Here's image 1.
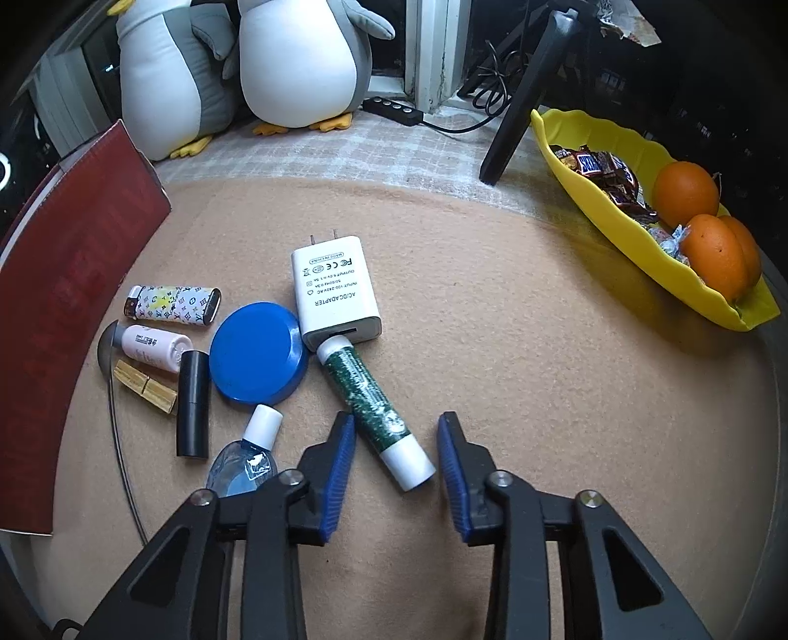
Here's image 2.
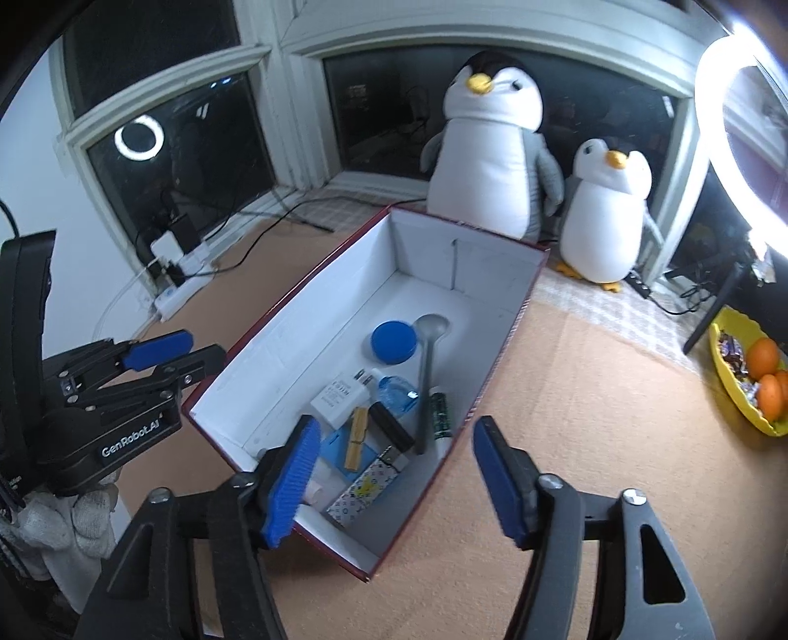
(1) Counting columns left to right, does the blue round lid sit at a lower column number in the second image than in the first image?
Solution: no
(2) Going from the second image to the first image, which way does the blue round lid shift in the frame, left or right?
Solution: left
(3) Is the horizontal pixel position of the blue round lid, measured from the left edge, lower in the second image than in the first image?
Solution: no
